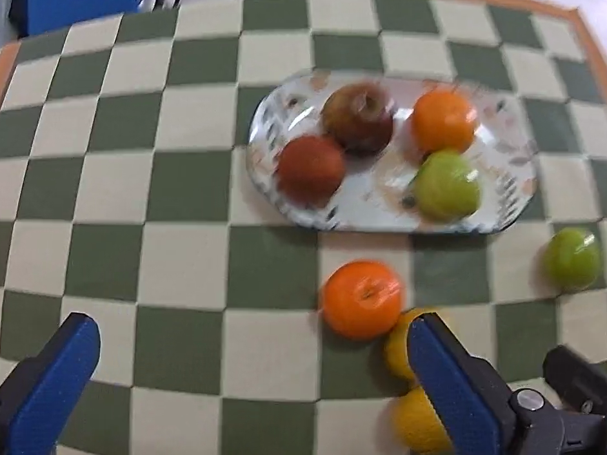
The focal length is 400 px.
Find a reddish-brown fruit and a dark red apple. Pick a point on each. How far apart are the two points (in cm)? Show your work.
Reddish-brown fruit: at (311, 170), depth ≈ 29.6 cm
Dark red apple: at (360, 118), depth ≈ 30.2 cm
Gap in the image plane ≈ 5.9 cm
Depth gap = 30.2 − 29.6 = 0.6 cm
Distance = √(gap in the image plane² + depth gap²) = √(5.9² + 0.6²) = 5.9 cm
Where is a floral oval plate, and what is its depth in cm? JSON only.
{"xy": [517, 145], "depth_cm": 32.2}
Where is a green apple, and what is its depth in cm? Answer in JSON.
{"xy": [447, 186], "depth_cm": 28.5}
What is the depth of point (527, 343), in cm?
28.0
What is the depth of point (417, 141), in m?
0.33
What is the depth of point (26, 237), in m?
0.37
